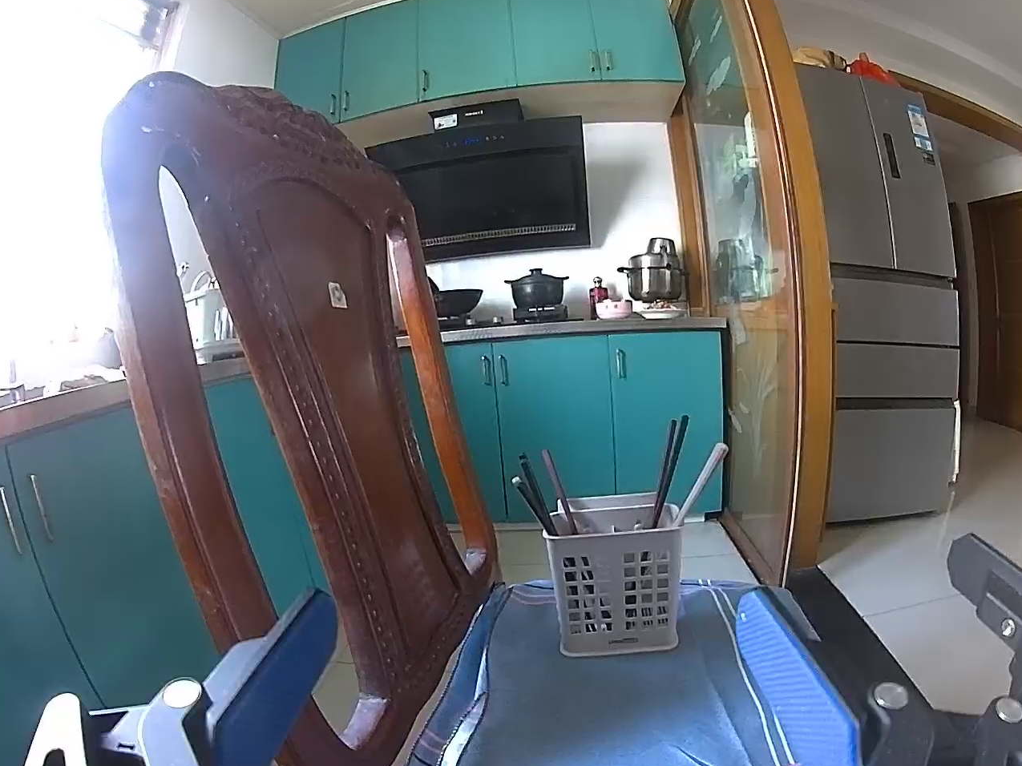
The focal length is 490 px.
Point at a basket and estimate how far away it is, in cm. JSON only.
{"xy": [616, 578], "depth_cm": 49.9}
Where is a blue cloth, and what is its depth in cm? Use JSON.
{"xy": [696, 763], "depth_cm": 35.2}
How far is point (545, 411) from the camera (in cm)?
179.9
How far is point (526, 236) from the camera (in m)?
2.021
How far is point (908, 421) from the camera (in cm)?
152.6
